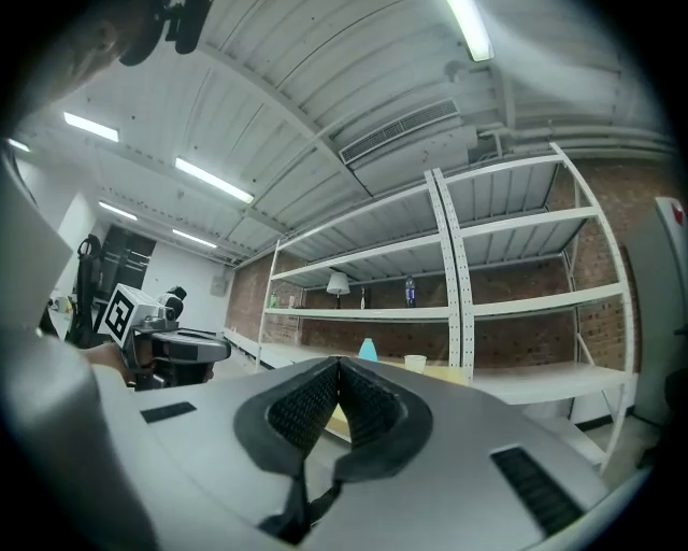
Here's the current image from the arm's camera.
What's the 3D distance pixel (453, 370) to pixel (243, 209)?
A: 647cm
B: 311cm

B

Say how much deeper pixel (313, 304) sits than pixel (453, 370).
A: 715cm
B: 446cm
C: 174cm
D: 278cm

C

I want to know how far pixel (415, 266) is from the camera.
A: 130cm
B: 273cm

A

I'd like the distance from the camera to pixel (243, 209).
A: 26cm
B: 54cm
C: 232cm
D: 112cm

C

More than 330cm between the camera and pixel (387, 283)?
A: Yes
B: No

B

